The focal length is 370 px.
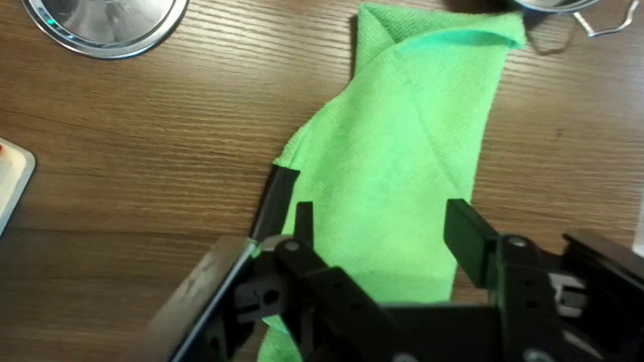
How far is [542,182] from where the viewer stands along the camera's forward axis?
255 millimetres

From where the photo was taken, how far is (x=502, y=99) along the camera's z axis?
24.8 centimetres

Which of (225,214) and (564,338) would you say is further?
(225,214)

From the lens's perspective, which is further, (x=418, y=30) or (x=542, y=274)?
(x=418, y=30)

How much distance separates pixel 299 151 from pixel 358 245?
0.072 m

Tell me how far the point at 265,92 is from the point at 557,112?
0.647 ft

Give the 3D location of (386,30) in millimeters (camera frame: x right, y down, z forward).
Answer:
(40, -95, 232)

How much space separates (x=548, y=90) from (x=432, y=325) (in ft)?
0.735

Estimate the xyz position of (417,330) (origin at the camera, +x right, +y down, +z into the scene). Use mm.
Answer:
(23, 35, 88)

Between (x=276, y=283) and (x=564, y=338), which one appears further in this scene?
(x=276, y=283)

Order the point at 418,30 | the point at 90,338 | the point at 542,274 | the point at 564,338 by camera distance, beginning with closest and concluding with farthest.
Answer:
the point at 564,338, the point at 542,274, the point at 418,30, the point at 90,338

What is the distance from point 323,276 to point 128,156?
193mm

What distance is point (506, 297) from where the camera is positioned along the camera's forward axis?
0.316ft

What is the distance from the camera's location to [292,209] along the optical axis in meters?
0.242

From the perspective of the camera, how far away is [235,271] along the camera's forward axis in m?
0.107

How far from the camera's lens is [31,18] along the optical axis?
0.745 feet

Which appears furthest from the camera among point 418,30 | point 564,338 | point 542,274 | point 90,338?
point 90,338

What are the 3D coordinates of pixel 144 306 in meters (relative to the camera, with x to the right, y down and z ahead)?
(-0.120, 0.084, 0.250)

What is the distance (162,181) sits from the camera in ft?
0.797

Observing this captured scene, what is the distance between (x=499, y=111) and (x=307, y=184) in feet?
0.455

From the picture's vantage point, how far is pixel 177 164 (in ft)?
0.795

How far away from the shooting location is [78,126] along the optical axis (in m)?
0.236

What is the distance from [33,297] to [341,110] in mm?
238
